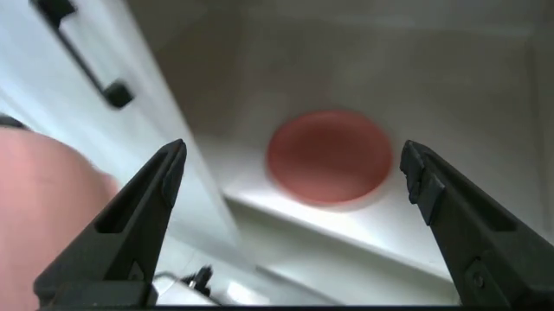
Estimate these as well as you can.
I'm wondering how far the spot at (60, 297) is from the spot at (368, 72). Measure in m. ~0.482 meters
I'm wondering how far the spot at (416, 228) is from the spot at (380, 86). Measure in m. ~0.232 meters
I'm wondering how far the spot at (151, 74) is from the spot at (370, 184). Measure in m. ~0.248 meters
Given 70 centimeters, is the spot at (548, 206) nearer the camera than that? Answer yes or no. yes
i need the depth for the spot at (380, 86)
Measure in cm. 43.7 centimeters.
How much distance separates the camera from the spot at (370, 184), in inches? It's roughly 12.7 inches from the lens.
